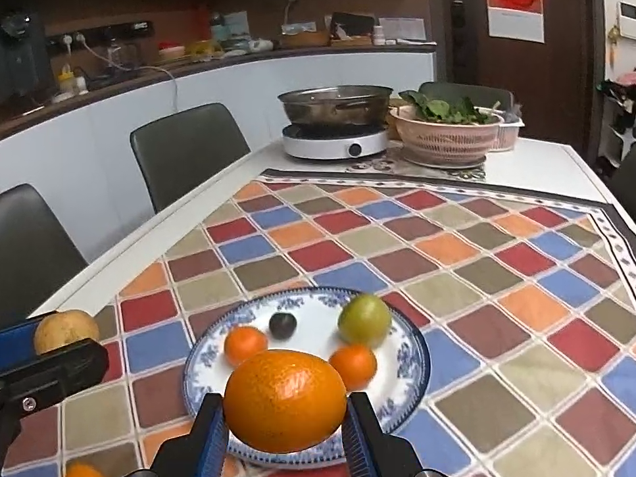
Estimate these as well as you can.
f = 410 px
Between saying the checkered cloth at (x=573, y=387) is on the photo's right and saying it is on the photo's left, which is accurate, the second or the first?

the first

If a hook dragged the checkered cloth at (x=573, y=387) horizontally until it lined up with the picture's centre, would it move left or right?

left

